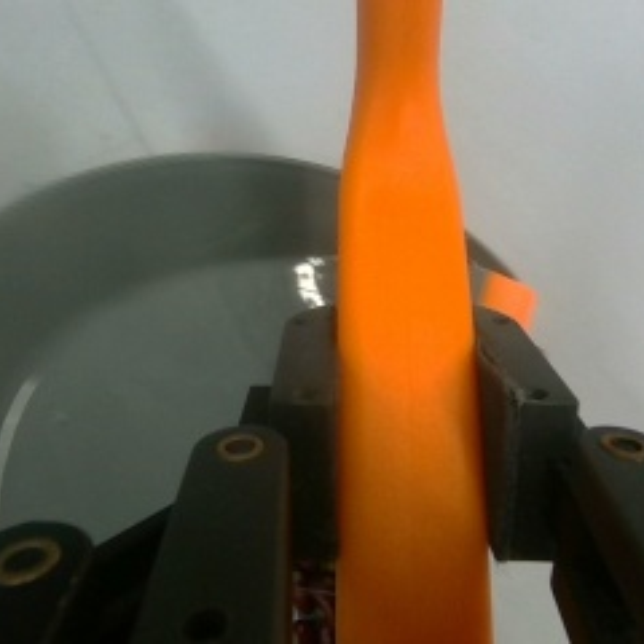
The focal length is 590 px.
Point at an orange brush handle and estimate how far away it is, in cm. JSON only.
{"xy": [411, 495], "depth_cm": 8.2}
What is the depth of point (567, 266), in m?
0.18
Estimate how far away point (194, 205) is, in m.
0.17
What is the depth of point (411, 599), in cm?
7.9
